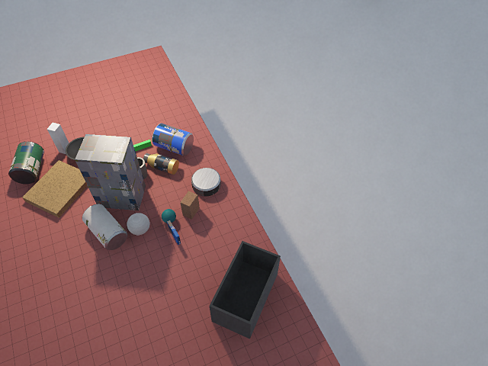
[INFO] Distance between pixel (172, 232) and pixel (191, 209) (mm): 79mm
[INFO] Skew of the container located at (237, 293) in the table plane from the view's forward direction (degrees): 23 degrees
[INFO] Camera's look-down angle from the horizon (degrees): 53 degrees
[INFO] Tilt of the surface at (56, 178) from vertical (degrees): 90 degrees
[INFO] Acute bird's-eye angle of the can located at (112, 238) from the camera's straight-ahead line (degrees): 44 degrees
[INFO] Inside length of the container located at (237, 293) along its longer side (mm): 168mm
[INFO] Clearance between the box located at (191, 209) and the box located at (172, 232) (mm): 48mm
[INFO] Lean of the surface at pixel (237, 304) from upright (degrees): 90 degrees
